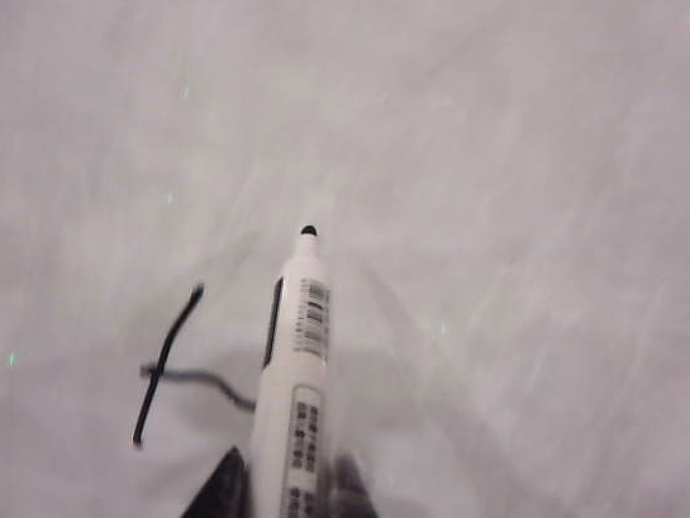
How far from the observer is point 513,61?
6.79 inches

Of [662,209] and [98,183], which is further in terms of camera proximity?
[98,183]

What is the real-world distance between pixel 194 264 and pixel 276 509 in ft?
0.416

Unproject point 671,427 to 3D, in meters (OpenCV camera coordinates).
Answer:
(0.106, 0.055, 0.190)

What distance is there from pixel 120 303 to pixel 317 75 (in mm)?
107

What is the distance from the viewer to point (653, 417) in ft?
0.625

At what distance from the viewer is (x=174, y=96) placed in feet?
0.616

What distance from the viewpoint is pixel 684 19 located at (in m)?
0.164

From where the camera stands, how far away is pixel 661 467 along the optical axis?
194 millimetres

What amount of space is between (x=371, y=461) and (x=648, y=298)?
10.8 centimetres

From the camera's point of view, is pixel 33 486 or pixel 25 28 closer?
pixel 25 28

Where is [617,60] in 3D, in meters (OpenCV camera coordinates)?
(0.080, -0.058, 0.169)

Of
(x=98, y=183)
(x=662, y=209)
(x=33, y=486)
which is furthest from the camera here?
(x=33, y=486)

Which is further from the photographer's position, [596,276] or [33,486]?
[33,486]

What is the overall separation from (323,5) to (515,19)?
5.8cm

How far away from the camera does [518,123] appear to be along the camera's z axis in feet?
0.578

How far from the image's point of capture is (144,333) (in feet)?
0.687

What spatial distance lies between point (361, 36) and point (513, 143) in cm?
5.7

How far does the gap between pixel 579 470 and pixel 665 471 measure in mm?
27

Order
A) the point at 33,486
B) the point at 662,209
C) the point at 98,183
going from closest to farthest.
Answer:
the point at 662,209 < the point at 98,183 < the point at 33,486

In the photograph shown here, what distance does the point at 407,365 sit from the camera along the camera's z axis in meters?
0.199

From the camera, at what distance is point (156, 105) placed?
0.189 meters

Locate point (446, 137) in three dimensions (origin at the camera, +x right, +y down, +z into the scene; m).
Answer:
(0.032, -0.038, 0.180)
